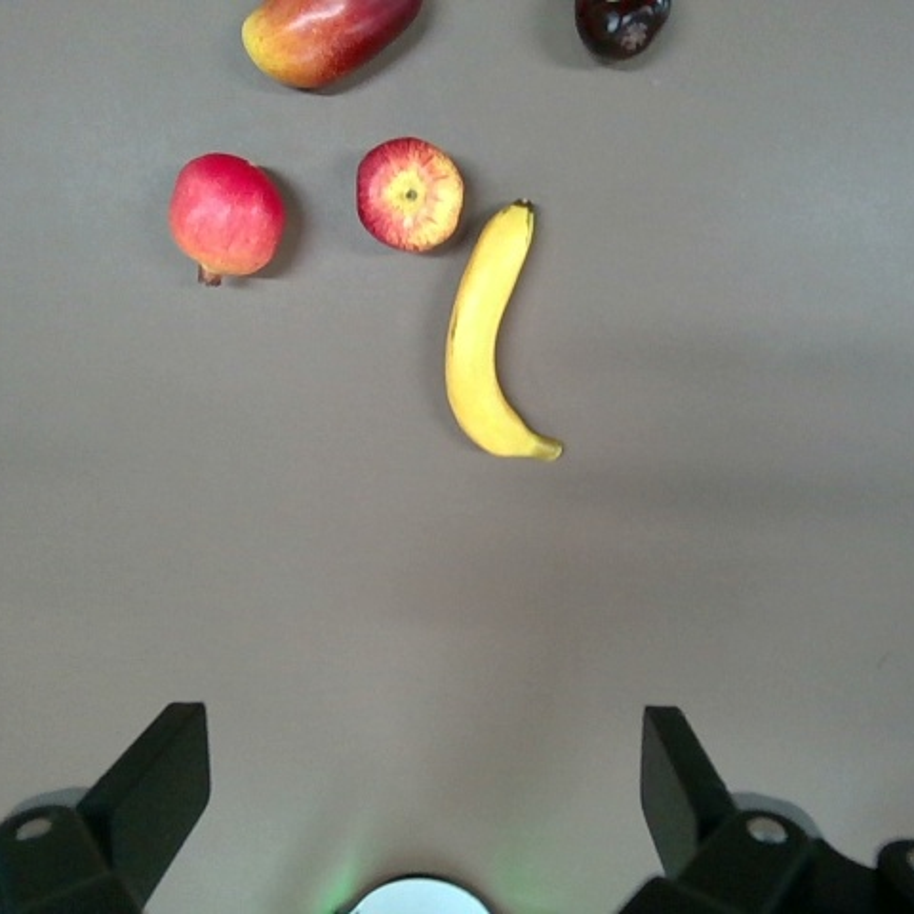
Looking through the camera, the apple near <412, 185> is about 47.5 cm away.
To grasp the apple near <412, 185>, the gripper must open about 6.9 cm.
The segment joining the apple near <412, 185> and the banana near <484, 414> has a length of 16.5 cm.
